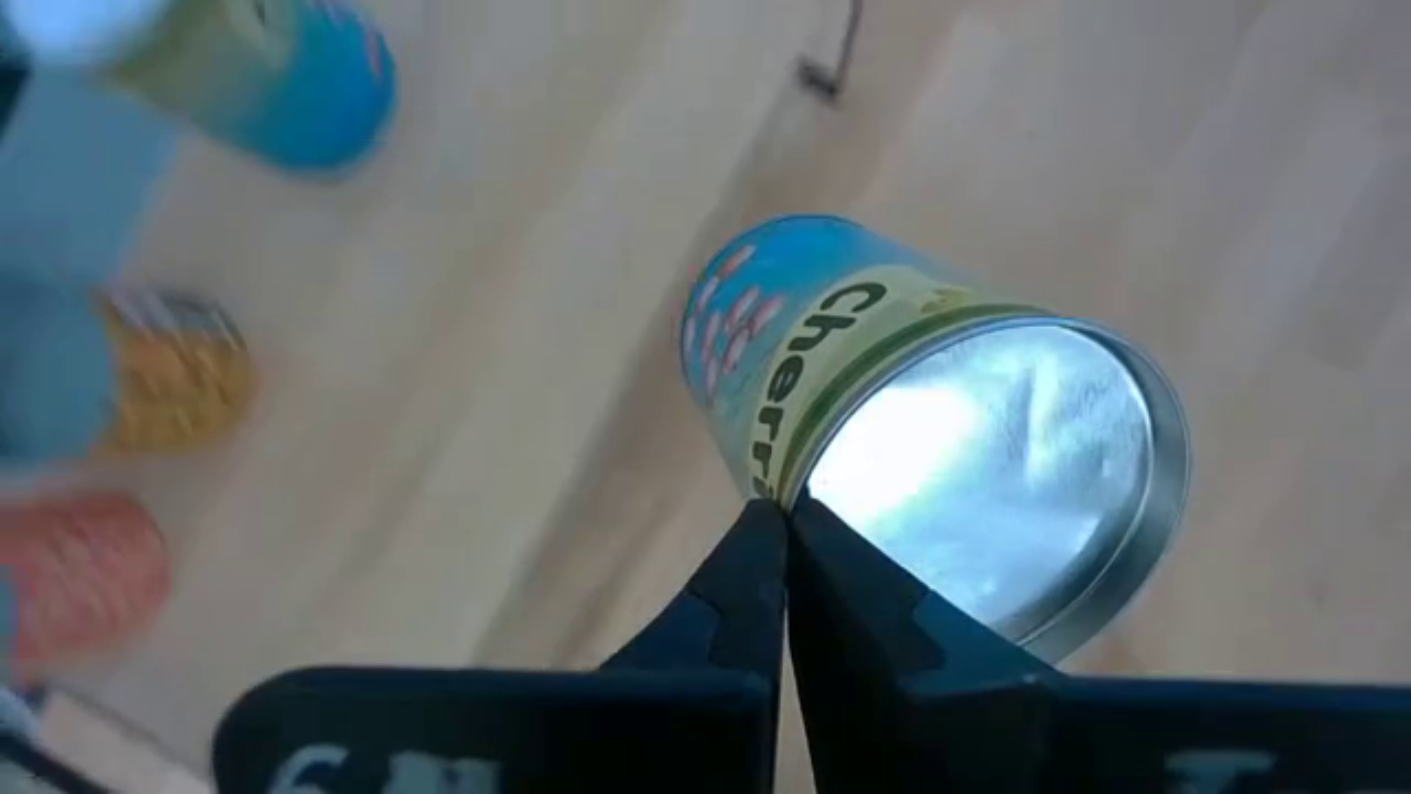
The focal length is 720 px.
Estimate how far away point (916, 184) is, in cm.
39.7
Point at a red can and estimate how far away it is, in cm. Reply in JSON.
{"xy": [84, 561], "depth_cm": 24.5}
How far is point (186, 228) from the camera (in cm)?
27.4
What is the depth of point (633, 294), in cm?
26.2
